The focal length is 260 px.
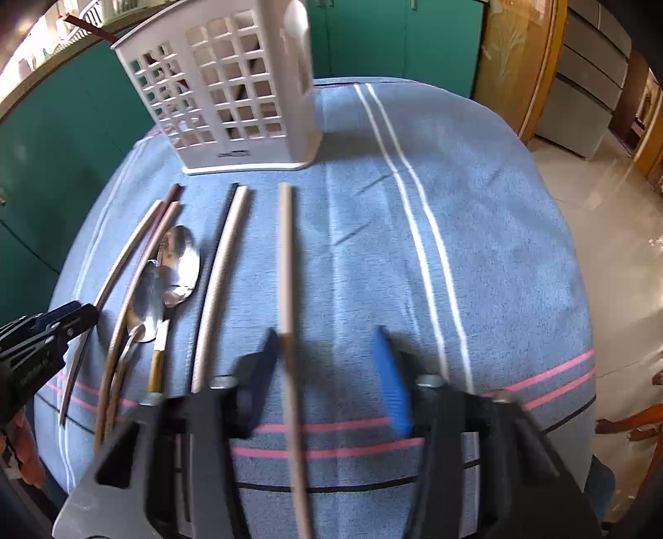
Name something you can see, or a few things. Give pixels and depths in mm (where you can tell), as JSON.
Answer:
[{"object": "tiled floor", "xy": [613, 207]}, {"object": "holder", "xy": [231, 82], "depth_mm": 126}]

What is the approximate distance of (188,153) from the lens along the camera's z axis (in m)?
0.189

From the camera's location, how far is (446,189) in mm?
168

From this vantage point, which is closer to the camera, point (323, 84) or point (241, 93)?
point (241, 93)

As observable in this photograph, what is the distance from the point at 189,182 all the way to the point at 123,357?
0.164 m

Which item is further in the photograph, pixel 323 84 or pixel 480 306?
pixel 323 84

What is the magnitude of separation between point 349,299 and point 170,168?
0.775 ft

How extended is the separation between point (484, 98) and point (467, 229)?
1416 millimetres

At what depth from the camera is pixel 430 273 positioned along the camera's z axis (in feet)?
0.464

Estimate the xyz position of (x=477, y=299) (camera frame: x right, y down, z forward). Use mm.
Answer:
(87, 18, 130)

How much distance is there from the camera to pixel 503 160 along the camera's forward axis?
0.180 meters

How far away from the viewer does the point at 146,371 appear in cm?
12.3

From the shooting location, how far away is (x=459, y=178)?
0.172 meters

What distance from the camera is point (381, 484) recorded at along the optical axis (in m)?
0.088

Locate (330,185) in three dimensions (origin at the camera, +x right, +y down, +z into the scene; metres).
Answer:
(0.002, -0.062, 0.181)

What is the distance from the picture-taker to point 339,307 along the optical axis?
0.451ft

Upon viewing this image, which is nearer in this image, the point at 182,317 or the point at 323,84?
the point at 182,317

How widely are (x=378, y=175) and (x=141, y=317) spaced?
0.643 ft
